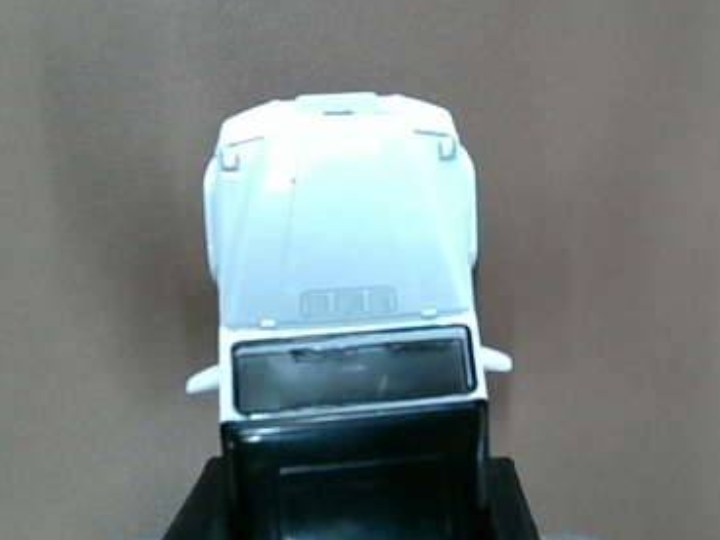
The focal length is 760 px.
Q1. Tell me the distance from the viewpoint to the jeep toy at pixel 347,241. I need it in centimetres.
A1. 13.2 centimetres

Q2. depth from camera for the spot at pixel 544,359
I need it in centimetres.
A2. 17.6 centimetres

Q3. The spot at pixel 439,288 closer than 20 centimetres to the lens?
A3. Yes

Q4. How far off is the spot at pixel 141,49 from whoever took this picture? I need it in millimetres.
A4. 159 millimetres

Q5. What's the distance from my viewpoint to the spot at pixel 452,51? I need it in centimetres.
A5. 16.2 centimetres

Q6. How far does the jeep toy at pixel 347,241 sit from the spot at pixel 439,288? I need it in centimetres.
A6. 1.8 centimetres

